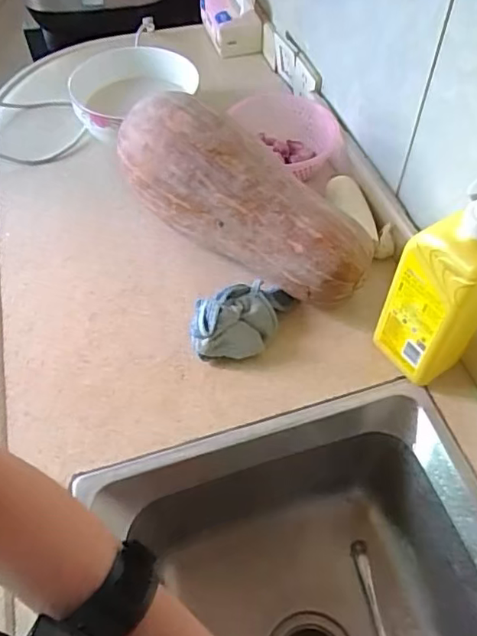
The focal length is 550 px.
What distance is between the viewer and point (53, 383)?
648mm

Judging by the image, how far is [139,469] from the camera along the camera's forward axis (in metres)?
0.59

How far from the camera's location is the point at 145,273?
0.73m

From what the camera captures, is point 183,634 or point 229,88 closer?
point 183,634

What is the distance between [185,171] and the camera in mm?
636

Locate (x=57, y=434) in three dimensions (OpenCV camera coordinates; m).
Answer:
(-0.194, 0.122, 0.616)

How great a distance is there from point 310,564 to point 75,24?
3.500 feet

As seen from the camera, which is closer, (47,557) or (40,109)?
(47,557)

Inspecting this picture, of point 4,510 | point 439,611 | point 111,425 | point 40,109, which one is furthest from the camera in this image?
point 40,109

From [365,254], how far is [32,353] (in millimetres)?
408

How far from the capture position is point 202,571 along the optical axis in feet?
2.33

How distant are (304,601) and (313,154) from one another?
58.8cm

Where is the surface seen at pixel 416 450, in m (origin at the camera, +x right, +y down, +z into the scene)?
(0.197, 0.143, 0.625)

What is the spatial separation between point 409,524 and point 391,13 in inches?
38.28

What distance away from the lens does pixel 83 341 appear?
2.214 ft

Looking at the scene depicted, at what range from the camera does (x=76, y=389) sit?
2.122 ft

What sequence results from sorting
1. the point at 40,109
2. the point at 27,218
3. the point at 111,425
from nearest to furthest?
1. the point at 111,425
2. the point at 27,218
3. the point at 40,109

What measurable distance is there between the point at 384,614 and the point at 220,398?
13.26 inches

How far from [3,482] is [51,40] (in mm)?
1054

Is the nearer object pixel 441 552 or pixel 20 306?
pixel 441 552

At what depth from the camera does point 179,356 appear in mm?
665

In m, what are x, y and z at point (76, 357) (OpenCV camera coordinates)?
(-0.190, 0.044, 0.666)

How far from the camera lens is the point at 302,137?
842mm
